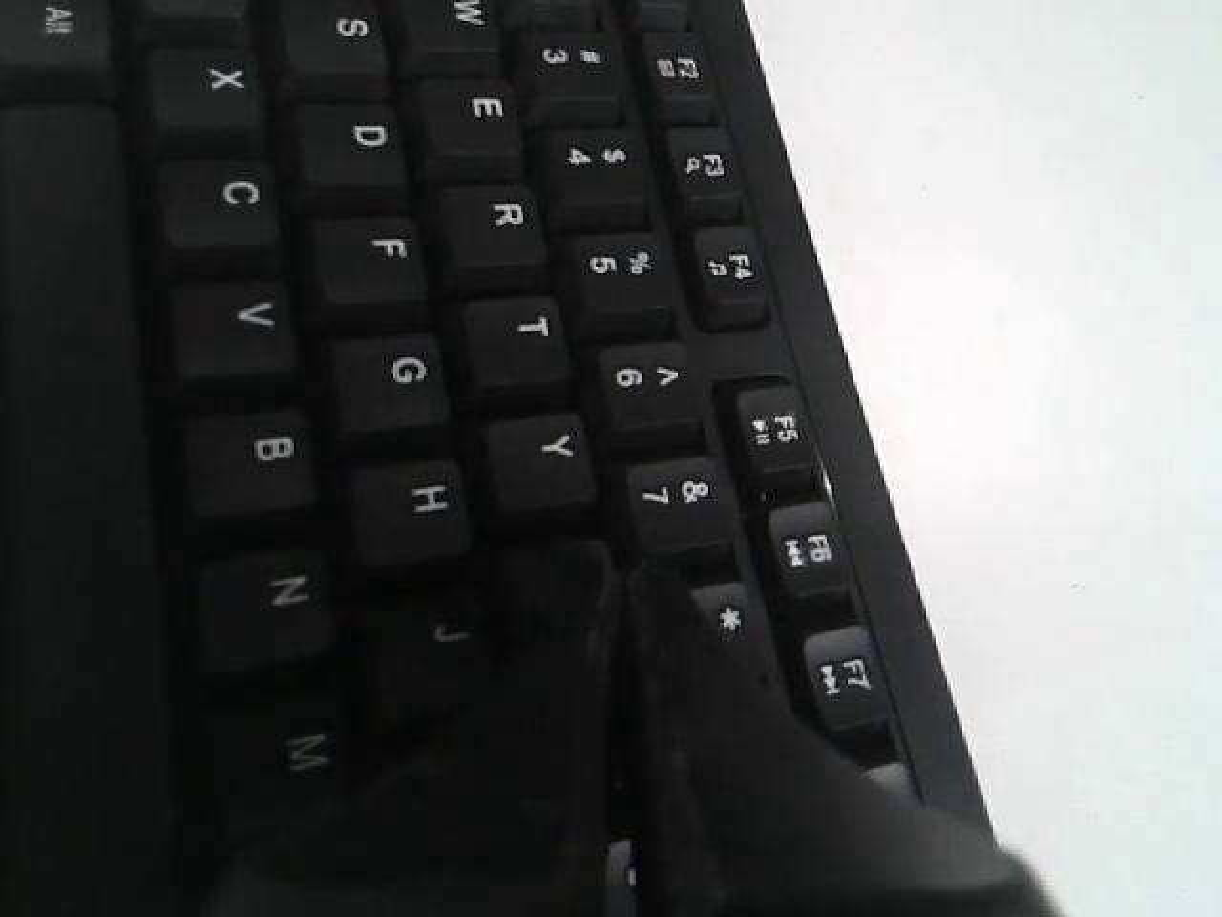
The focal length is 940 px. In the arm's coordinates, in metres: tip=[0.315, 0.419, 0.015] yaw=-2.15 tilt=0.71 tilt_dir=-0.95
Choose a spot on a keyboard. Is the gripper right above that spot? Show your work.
Keyboard: pixel (388, 291)
Spot straight below the gripper: (609, 684)
Gap right in the picture ~ -0.032 m
Gap up in the picture ~ 0.053 m
Picture right, in the arm's axes = (cos(yaw), sin(yaw)) = (cos(-2.15), sin(-2.15)) = (-0.547, -0.837)
Picture up, in the arm's axes = (-sin(yaw), cos(yaw)) = (0.837, -0.547)
Move = gap right * picture right + gap up * picture up = -0.032 * (-0.547, -0.837) + 0.053 * (0.837, -0.547) = (0.062, -0.002) m
Goal = tip + move = (0.315, 0.419) + (0.062, -0.002) = (0.377, 0.417) m
Length of the move = sqrt(0.062**2 + (-0.002)**2) = 0.062 m
Lined up (within 0.02 m)? 0.062 >= 0.02, so no
